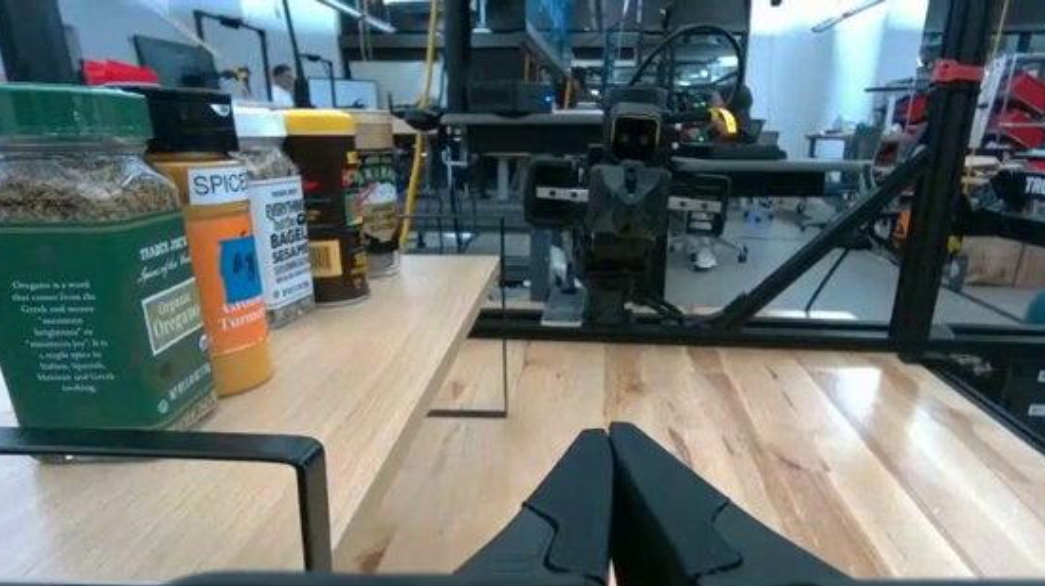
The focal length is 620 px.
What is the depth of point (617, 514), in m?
0.086
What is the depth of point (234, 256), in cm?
22.6
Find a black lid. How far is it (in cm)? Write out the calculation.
Pixel: (192, 110)
Edge pixels: (180, 90), (180, 150)
Size in the image = 150 - 90 = 60 px
Actual size ~ 2.0 cm
Depth = focal length * actual size / size in the image = 620 * 2.0 / 60 = 20.7 cm
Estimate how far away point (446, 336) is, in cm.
31.6
